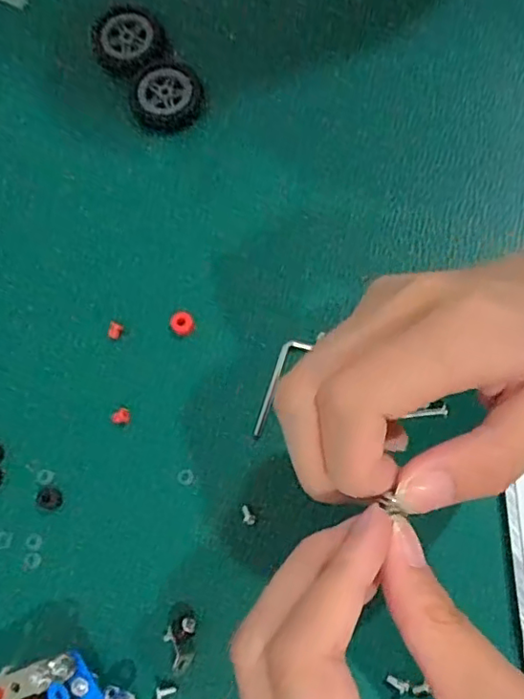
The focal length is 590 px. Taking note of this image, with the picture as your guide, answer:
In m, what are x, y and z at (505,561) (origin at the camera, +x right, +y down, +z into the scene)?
(0.104, 0.092, 0.231)

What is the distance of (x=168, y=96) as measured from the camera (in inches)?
13.75

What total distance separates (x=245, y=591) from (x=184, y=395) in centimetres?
12.8

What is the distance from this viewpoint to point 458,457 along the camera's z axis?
147 millimetres

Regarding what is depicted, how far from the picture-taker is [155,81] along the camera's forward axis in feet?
1.154

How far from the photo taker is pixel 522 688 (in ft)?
0.393

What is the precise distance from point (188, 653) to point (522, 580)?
0.478 feet

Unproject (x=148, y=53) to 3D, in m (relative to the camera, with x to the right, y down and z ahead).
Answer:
(-0.055, -0.145, 0.359)

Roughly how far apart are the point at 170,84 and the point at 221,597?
261mm

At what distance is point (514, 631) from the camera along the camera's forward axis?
8.62 inches

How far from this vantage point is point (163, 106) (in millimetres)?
348

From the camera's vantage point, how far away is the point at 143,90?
1.150 ft

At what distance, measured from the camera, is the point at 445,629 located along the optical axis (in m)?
0.128

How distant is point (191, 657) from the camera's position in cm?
23.4

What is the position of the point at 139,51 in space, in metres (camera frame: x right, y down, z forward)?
(-0.060, -0.147, 0.363)
